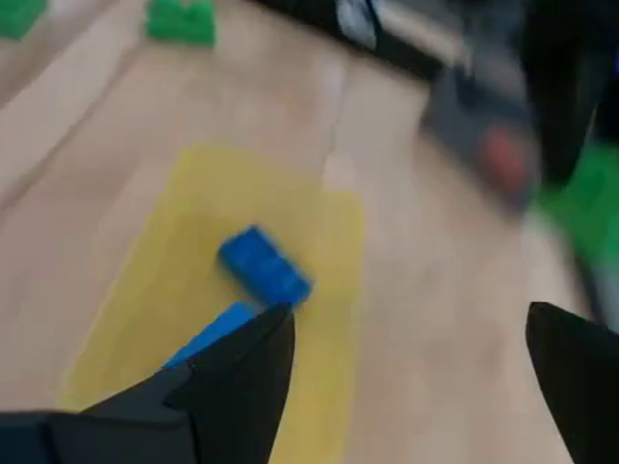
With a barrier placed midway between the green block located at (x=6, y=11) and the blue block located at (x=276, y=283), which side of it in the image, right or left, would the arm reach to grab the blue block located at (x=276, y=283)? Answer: Right
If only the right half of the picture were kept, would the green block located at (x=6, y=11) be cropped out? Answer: Yes
